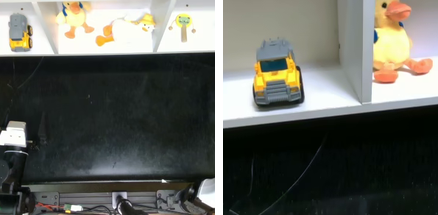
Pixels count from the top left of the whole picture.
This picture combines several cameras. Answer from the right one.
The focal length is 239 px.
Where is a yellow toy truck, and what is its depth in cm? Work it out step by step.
Position in the image: (277, 74)
Edge pixels: (255, 74), (299, 70)
Size in pixels = √((299 − 255)² + (74 − 70)²) = 44 px
Actual size ≈ 5.5 cm
Depth = focal length × actual size / size in pixels = 239 × 5.5 / 44 = 29.9 cm
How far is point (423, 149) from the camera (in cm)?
35.5
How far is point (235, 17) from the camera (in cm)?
40.8
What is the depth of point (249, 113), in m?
0.30
